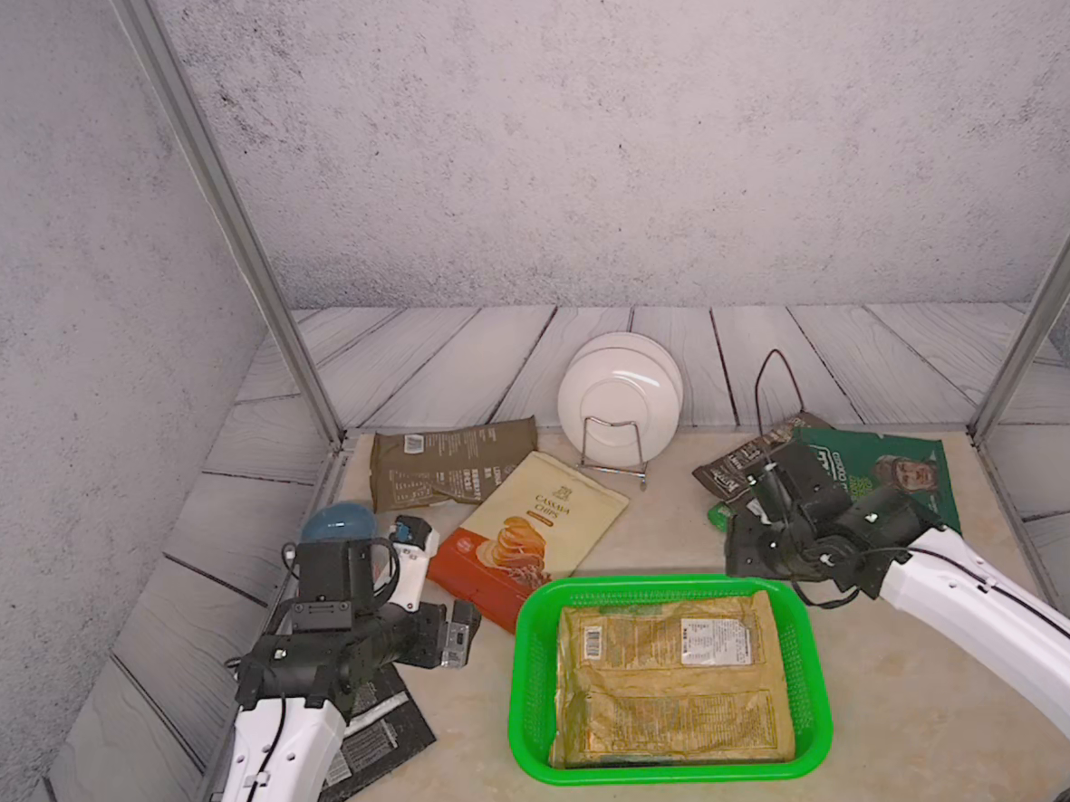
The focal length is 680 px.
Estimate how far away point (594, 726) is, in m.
0.84
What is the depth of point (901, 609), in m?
0.54
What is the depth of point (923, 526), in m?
0.54
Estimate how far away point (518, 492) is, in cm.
112.6
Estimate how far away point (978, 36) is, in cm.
80.0
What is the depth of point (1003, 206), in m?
0.96
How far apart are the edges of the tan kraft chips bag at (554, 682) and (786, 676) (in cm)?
29.8
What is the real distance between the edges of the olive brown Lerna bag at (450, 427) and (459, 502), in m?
0.18
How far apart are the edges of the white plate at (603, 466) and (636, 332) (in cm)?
22.2
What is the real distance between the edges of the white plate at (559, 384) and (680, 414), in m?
0.20
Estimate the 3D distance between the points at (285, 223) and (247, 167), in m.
0.08
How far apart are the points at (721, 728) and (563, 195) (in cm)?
73.8
